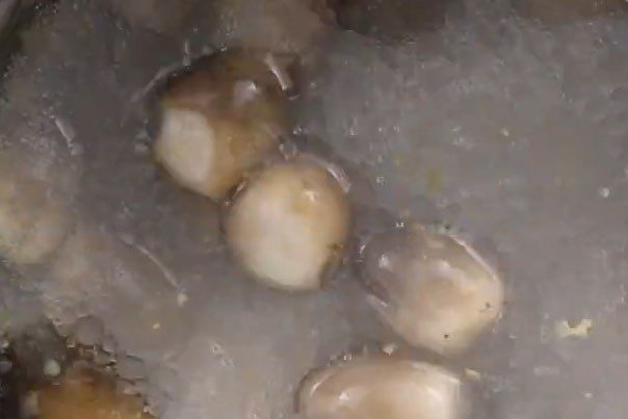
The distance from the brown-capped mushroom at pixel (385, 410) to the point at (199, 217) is 5.9 cm.
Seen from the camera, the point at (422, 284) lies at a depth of 39.0 cm.
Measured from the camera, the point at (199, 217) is 39.8 cm away.
